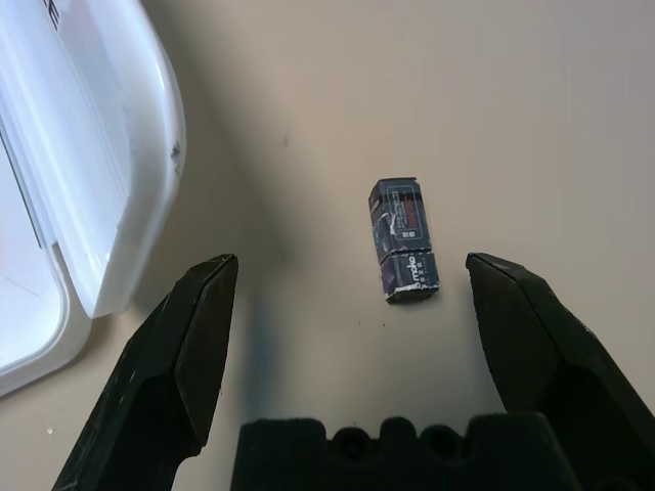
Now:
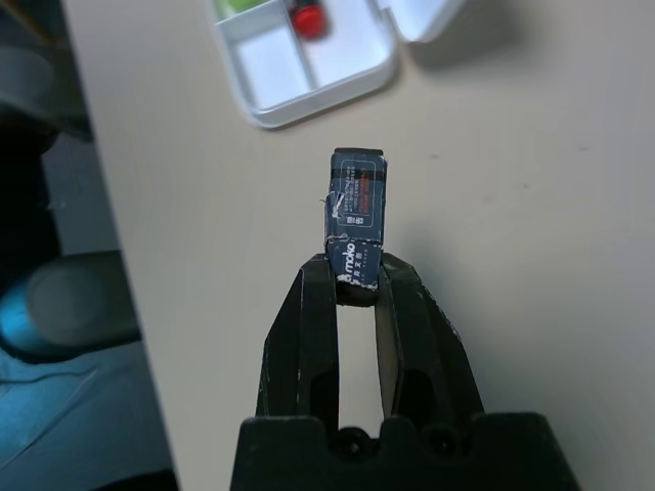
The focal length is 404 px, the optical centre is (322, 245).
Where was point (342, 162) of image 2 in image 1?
moved
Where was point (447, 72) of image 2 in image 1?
hidden
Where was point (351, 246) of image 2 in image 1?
moved
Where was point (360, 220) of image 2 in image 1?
moved
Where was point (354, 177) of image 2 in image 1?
moved
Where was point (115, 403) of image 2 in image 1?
out of view
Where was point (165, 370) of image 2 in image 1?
out of view
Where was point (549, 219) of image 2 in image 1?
out of view
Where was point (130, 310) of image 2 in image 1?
out of view
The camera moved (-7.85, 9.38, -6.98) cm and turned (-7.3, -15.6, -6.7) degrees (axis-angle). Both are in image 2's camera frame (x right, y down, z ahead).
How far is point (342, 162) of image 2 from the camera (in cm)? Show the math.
Match in image 1: it moved, so can't triangulate
Depth ≈ 11.3 cm
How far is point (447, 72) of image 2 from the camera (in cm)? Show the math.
Match in image 1: hidden, so can't triangulate
Depth ≈ 20.9 cm
